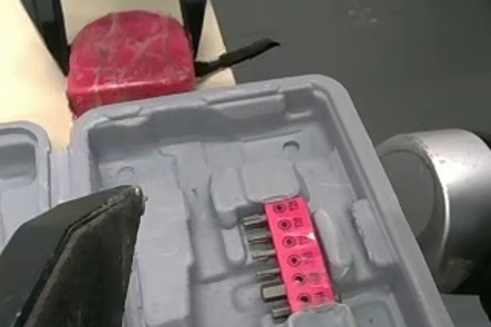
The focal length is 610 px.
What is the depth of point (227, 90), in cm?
26.8
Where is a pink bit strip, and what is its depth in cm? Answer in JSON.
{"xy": [303, 269], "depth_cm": 21.8}
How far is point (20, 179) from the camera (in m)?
0.250
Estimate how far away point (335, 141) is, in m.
0.263
